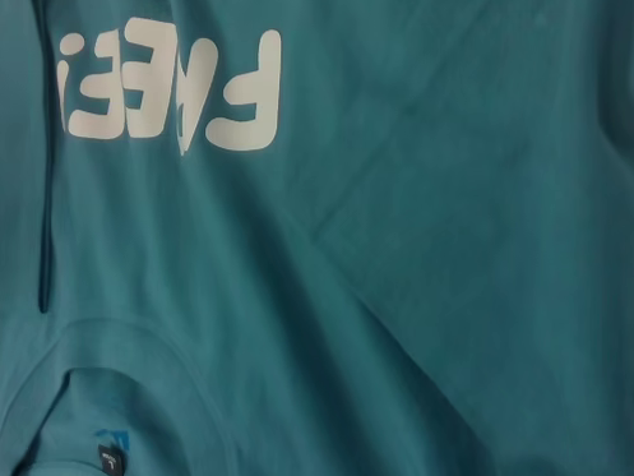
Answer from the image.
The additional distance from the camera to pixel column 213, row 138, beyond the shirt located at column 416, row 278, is 6.8 centimeters.
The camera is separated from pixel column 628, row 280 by 20.3 centimeters.
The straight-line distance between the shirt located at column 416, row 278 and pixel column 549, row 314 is 4.7 centimeters.
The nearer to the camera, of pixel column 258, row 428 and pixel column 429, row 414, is pixel column 429, row 414.
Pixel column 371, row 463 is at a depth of 24.8 centimeters.
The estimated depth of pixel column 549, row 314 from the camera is 21.5 centimeters.
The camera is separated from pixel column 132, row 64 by 36.0 centimeters.
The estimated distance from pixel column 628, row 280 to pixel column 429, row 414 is 7.2 centimeters.
